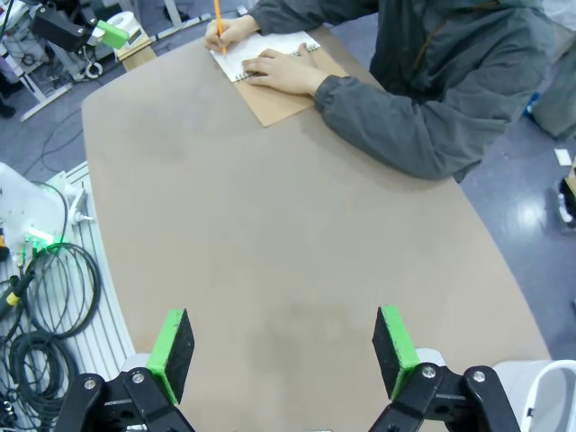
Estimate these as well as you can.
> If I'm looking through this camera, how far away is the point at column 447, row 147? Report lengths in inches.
17.2in
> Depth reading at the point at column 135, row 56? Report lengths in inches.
62.8in
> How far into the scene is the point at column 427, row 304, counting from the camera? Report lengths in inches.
17.6in
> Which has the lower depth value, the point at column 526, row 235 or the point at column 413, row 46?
the point at column 413, row 46
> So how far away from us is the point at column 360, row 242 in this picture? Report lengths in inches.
19.2in
